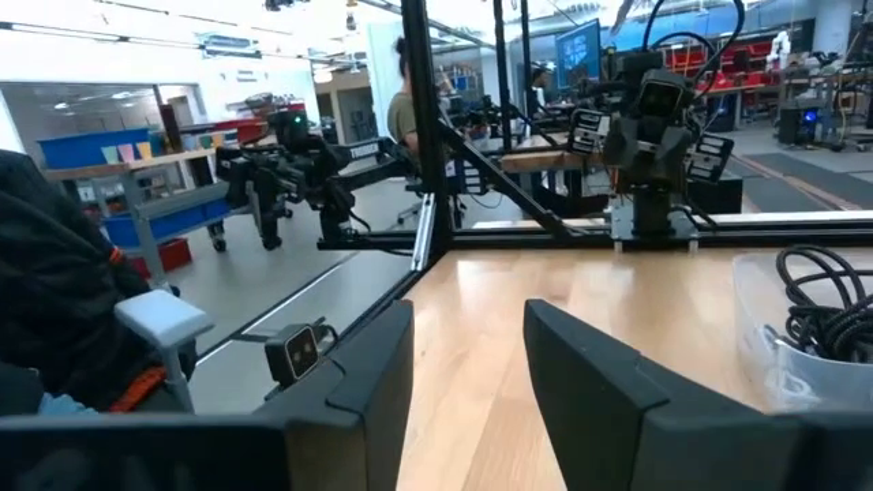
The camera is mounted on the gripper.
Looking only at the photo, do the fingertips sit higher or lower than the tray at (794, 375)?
The fingertips are higher in the photo.
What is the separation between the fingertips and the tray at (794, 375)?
Around 0.297 m, I'd say.
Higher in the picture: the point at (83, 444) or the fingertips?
In the picture, the fingertips appear higher than the point at (83, 444).
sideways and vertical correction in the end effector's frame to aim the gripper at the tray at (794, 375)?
Move the gripper 0.227 m right and 0.125 m down.
